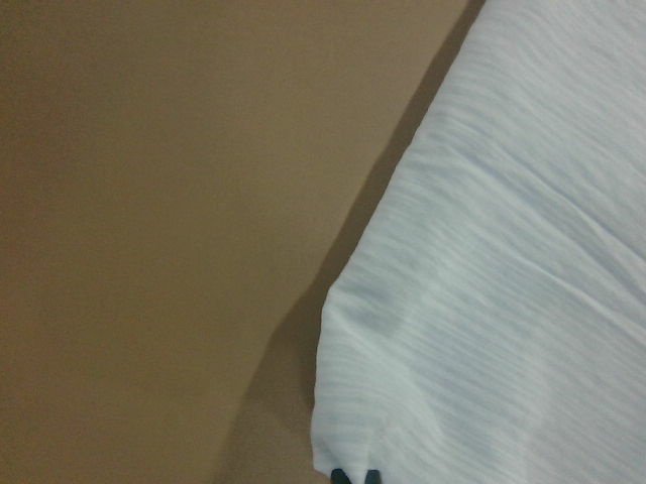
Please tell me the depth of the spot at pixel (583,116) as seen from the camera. ~201 millimeters
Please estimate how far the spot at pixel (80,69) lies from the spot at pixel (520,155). ~176 millimeters
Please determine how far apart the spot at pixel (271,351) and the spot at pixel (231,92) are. ~102 millimeters
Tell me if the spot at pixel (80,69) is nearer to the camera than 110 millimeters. no
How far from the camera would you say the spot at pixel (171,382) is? ~177 millimeters
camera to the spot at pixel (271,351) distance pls ~182 millimeters
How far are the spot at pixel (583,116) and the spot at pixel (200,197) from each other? ~164 millimeters
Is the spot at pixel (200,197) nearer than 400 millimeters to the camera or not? yes
